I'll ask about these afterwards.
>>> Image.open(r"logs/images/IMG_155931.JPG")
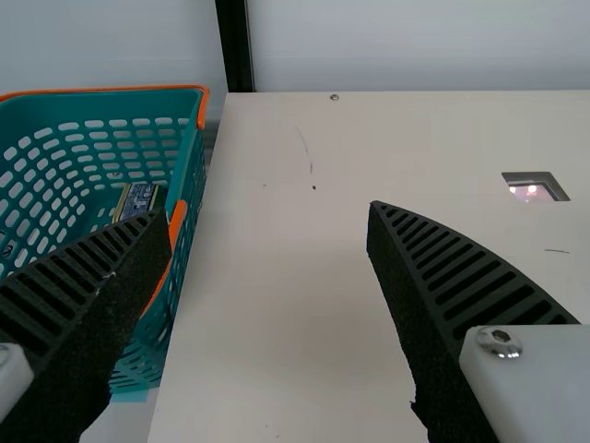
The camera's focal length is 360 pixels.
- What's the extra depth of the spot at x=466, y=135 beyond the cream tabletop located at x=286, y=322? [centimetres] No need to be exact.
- The depth gap between the cream tabletop located at x=286, y=322 and the farther spot at x=466, y=135 is 18 cm.
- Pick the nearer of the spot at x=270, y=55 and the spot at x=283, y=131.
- The nearer to the camera, of the spot at x=270, y=55 and the spot at x=283, y=131, is the spot at x=283, y=131.
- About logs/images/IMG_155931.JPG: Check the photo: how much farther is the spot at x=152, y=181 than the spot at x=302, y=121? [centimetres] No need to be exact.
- How much farther the spot at x=152, y=181 is than the spot at x=302, y=121 from the camera: 9 cm.
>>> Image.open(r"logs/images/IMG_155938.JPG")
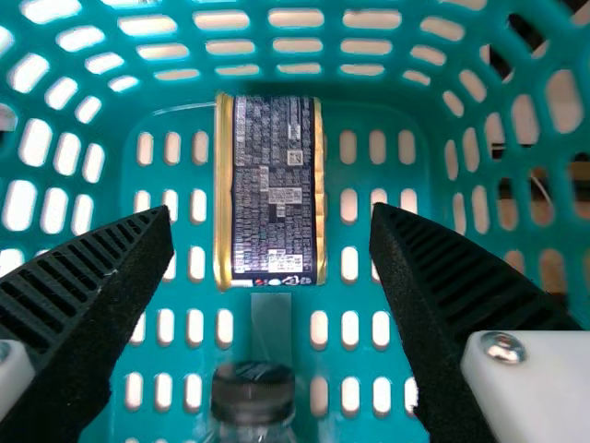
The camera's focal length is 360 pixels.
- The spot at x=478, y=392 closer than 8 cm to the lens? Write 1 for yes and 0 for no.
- 1
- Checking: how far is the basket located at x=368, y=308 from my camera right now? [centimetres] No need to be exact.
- The photo places the basket located at x=368, y=308 at a depth of 21 cm.
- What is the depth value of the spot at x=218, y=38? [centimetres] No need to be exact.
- The estimated depth of the spot at x=218, y=38 from the camera is 18 cm.
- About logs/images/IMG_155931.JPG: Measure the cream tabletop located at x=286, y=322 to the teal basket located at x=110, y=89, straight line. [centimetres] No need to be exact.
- The estimated distance from the teal basket located at x=110, y=89 to the cream tabletop located at x=286, y=322 is 42 cm.
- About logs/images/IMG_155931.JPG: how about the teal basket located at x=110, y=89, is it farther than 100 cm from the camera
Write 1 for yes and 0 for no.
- 0
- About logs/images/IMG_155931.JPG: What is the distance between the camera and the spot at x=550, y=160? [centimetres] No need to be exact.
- Measured from the camera, the spot at x=550, y=160 is 45 cm away.
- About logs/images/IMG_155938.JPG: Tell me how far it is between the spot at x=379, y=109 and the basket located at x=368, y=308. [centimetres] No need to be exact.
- The actual distance between the spot at x=379, y=109 and the basket located at x=368, y=308 is close to 12 cm.
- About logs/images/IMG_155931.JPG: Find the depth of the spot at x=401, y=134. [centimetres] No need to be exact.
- The distance from the camera to the spot at x=401, y=134 is 49 cm.
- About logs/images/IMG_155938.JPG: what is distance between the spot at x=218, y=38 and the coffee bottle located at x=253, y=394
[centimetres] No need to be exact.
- distance from the spot at x=218, y=38 to the coffee bottle located at x=253, y=394 is roughly 17 cm
